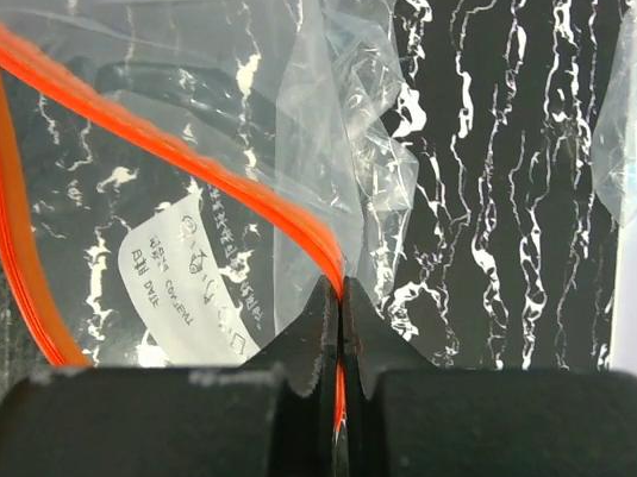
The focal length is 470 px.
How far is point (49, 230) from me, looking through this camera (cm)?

26.6 centimeters

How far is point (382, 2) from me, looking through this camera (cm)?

33.0 centimeters

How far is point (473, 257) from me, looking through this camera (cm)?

38.4 centimeters

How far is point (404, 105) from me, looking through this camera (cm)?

34.5 centimeters

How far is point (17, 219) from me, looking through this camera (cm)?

25.9 centimeters

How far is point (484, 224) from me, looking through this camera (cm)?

38.5 centimeters

